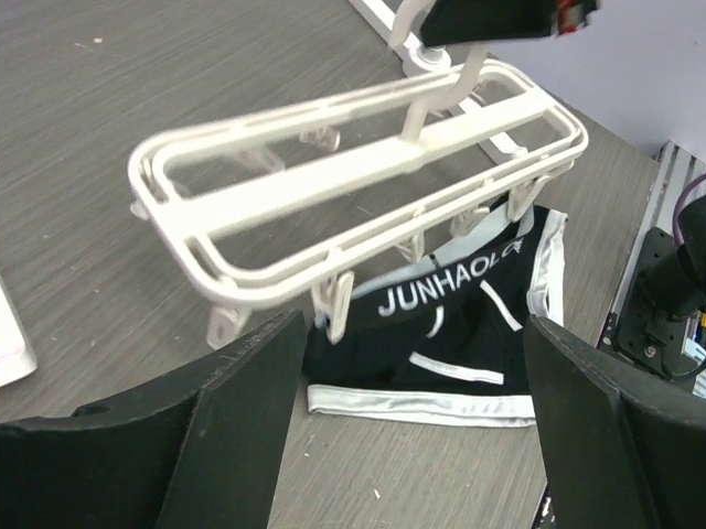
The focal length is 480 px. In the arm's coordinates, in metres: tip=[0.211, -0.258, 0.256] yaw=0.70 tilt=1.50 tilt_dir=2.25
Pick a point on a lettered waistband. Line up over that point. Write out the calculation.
Lettered waistband: at (453, 281)
Spot straight below the gripper: (319, 482)
Error right in the image ≈ 0.088 m
Error up in the image ≈ 0.153 m
Image right, in the arm's axes = (cos(yaw), sin(yaw)) = (cos(0.70), sin(0.70)) = (0.765, 0.644)
Image up, in the arm's axes = (-sin(yaw), cos(yaw)) = (-0.644, 0.765)
Move = error right * image right + error up * image up = 0.088 * (0.765, 0.644) + 0.153 * (-0.644, 0.765) = (-0.031, 0.174) m
Target = tip + move = (0.211, -0.258) + (-0.031, 0.174) = (0.180, -0.084) m
Distance to move = sqrt((-0.031)^2 + 0.174^2) = 0.177 m
Lined up before moving (within 0.02 m)? 0.177 >= 0.02, so no
